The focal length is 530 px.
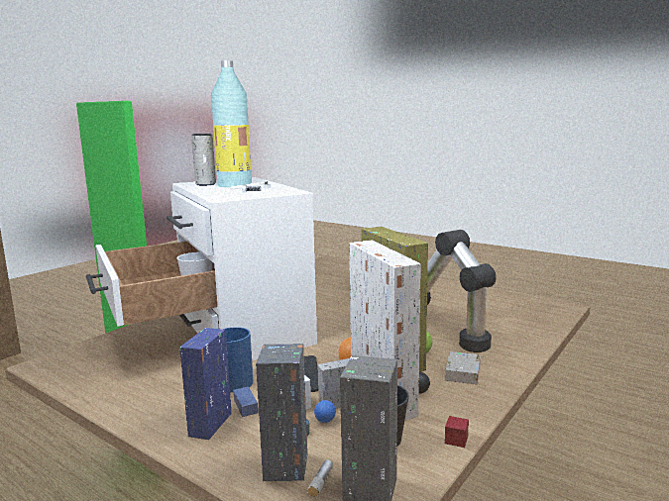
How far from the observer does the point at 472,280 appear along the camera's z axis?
121.3 centimetres

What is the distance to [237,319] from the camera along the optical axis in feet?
3.968

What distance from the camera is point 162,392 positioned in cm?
112.2

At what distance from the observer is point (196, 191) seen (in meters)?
1.297

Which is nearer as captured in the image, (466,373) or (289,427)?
(289,427)

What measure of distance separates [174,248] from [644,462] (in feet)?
6.543

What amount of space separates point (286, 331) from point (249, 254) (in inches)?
8.52

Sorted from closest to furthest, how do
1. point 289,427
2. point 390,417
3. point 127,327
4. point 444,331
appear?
point 390,417, point 289,427, point 444,331, point 127,327

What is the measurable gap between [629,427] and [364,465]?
2.085 metres

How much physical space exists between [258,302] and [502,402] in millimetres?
567

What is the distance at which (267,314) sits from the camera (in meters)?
1.242

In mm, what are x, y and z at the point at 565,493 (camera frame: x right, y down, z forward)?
(856, 902, 1962)

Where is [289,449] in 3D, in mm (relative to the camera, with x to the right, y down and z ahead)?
(-68, 304, 828)

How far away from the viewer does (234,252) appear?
1172 millimetres

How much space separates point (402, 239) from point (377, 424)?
18.96 inches

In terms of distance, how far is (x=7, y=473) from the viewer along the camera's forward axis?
2.205m

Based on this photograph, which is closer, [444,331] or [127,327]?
[444,331]

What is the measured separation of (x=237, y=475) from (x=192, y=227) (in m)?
0.599

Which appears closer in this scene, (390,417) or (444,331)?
(390,417)

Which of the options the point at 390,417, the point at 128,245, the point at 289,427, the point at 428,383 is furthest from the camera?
the point at 128,245

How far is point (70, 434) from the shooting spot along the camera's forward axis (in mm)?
2455

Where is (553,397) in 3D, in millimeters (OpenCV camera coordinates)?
(1083, 728, 2603)

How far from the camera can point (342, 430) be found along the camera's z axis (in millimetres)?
761
